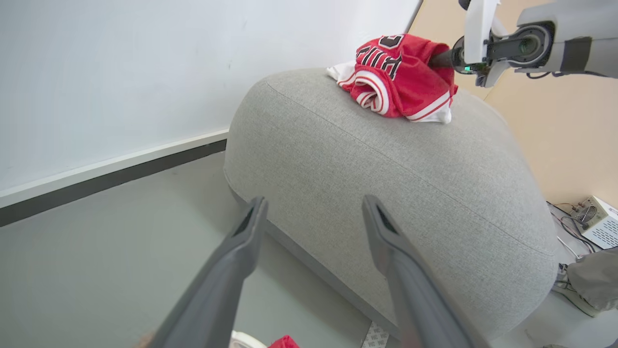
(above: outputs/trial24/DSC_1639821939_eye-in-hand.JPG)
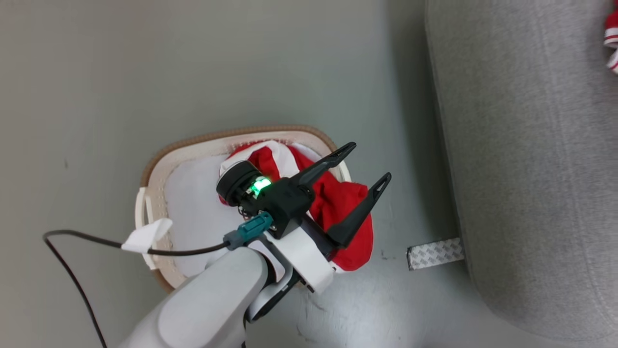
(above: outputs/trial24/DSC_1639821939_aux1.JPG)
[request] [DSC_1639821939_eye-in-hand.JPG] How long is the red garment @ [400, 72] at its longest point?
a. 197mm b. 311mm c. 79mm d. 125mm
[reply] a. 197mm
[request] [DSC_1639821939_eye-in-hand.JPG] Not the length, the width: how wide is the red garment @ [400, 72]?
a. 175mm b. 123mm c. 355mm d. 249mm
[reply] b. 123mm
